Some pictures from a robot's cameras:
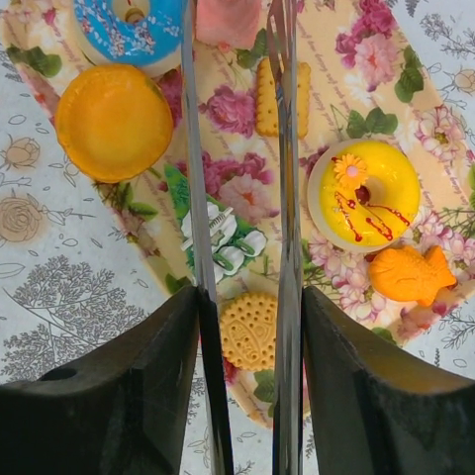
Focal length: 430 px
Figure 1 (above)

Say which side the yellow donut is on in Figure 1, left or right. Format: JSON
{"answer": "right"}
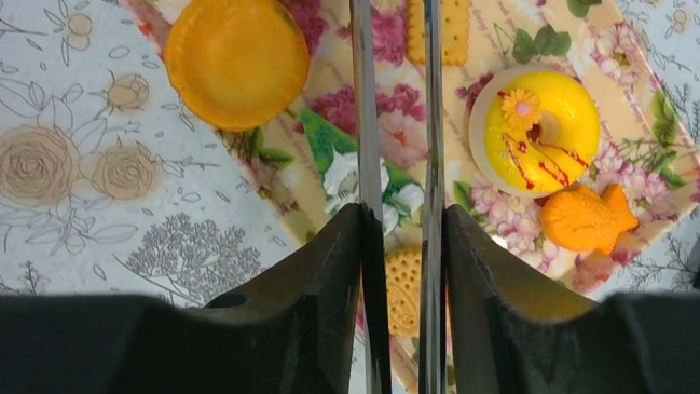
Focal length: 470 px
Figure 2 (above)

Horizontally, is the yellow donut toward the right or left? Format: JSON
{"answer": "left"}
